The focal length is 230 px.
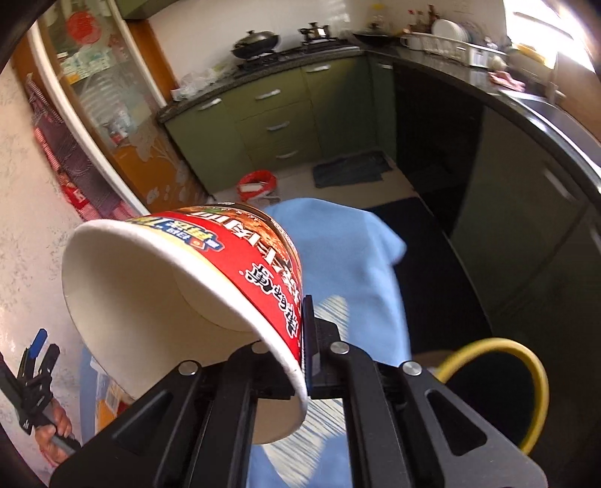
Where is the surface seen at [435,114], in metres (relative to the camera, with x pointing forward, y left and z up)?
(0.659, -0.526, 0.500)

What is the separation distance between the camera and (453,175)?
714 millimetres

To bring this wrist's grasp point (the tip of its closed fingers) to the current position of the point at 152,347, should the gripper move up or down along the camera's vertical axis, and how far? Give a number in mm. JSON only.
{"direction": "down", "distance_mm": 31}

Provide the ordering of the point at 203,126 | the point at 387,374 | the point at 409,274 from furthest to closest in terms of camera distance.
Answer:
1. the point at 203,126
2. the point at 409,274
3. the point at 387,374

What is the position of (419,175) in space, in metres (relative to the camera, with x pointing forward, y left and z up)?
(1.011, -0.614, 0.353)

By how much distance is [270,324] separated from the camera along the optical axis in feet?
0.21

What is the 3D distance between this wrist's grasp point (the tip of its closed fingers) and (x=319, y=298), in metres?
0.13

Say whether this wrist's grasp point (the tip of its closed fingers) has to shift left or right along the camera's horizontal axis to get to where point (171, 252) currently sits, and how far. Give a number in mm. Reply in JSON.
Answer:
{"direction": "left", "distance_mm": 34}

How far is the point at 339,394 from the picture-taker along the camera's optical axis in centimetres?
6.5

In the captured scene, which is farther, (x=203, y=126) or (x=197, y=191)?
(x=197, y=191)

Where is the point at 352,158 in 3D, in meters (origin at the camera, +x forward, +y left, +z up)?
(1.516, -0.385, 0.615)

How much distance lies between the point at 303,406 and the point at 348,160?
162.9 cm

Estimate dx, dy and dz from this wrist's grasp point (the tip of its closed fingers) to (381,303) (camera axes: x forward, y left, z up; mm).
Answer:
(99, -87, -25)

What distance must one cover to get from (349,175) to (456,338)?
113.8 cm

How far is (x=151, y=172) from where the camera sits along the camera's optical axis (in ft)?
3.21

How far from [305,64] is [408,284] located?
48.20 inches

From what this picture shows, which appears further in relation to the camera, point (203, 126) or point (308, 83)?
point (203, 126)

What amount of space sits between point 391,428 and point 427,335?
916 mm

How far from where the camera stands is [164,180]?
1.09m

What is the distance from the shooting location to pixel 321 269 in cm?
26.6

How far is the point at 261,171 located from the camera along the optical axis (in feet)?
4.54

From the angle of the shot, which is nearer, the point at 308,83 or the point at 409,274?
the point at 409,274

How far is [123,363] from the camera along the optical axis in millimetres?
102

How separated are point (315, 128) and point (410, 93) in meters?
0.67

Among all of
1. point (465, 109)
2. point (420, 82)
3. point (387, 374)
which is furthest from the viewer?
point (420, 82)

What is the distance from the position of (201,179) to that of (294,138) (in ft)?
2.29

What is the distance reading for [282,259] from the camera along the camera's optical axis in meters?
0.10
